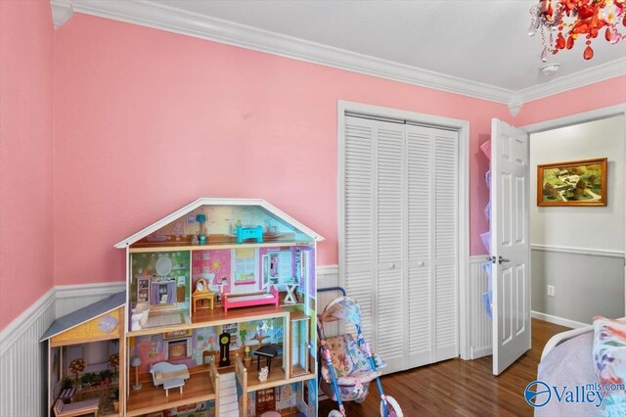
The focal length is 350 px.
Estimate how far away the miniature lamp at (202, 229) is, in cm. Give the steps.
Edges: (200, 213), (202, 245)
Real size ≈ 19.0 cm
Apparent size = √((202 - 200)² + (245 - 213)²) = 32 px
Distance from the camera = focal length × real size / apparent size = 350 × 19.0 / 32 = 207.8 cm
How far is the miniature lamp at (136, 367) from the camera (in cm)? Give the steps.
Edges: (135, 356), (136, 390)
Real size ≈ 18.6 cm
Apparent size = √((136 - 135)² + (390 - 356)²) = 34 px
Distance from the camera = focal length × real size / apparent size = 350 × 18.6 / 34 = 191.5 cm
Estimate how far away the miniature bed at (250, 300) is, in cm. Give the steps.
Edges: (222, 303), (278, 296)
Real size ≈ 33.9 cm
Apparent size = √((278 - 222)² + (303 - 296)²) = 56 px
Distance from the camera = focal length × real size / apparent size = 350 × 33.9 / 56 = 211.9 cm
